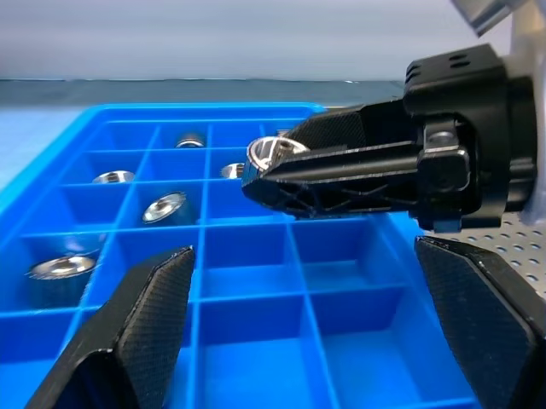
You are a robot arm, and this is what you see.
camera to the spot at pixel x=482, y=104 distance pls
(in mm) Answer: Depth: 102 mm.
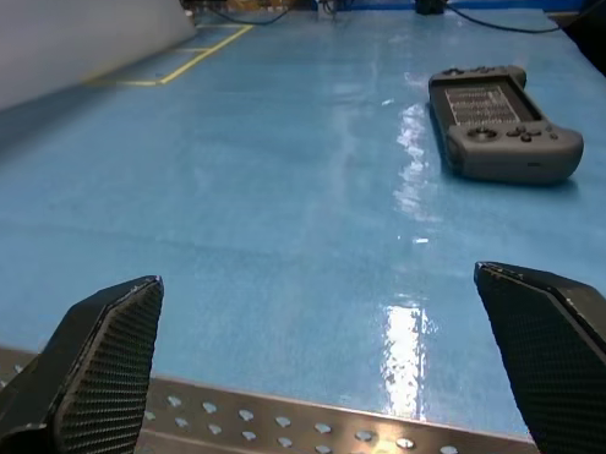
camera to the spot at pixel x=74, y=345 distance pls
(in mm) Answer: Depth: 71 mm.
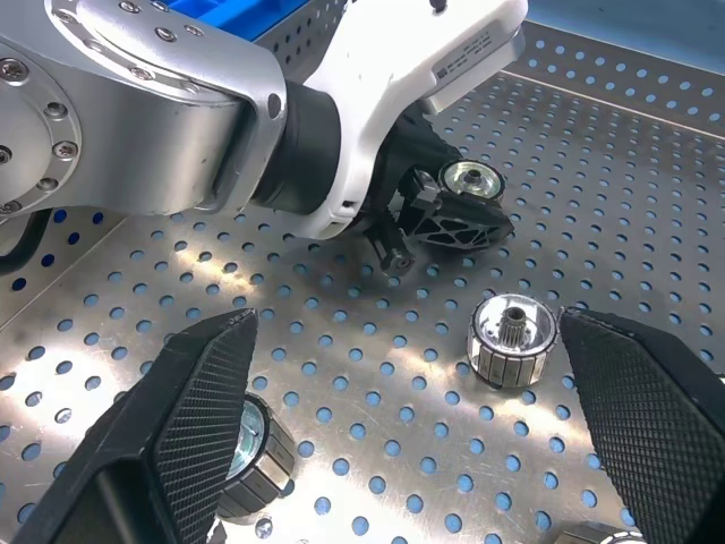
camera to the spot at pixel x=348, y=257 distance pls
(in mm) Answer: Depth: 250 mm.
